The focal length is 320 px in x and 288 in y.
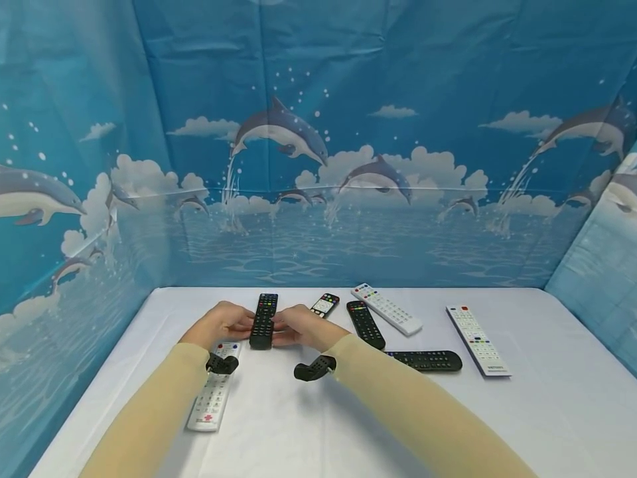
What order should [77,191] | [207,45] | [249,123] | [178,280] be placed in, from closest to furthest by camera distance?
[77,191]
[207,45]
[249,123]
[178,280]

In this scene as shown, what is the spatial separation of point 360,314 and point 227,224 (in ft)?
1.230

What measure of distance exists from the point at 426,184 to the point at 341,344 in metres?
0.398

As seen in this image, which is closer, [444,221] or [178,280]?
[444,221]

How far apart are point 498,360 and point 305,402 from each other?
36.4 cm

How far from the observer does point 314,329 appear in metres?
0.546

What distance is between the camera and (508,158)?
2.085 feet

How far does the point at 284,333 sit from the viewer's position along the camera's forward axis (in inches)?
25.83

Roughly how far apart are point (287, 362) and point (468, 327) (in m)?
0.384

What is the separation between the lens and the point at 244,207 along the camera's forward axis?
681 mm

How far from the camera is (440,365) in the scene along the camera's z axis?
60.8cm

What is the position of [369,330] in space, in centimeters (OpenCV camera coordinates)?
(10.6, 21.5, 67.7)

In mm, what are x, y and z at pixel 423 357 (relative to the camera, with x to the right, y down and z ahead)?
(199, 252, 621)

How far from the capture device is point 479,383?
58.7cm

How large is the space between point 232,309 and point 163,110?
427 mm

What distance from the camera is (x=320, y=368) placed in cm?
49.1

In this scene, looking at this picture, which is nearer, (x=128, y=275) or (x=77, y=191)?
(x=77, y=191)

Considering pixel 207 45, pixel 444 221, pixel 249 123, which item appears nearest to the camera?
pixel 207 45

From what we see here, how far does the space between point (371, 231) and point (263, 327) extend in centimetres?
34.1

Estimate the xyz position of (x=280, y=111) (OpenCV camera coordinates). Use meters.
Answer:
(-0.071, -0.261, 0.579)

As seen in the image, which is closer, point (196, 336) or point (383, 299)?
point (196, 336)

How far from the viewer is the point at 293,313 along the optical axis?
58.7 cm

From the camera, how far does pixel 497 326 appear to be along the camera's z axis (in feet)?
2.363
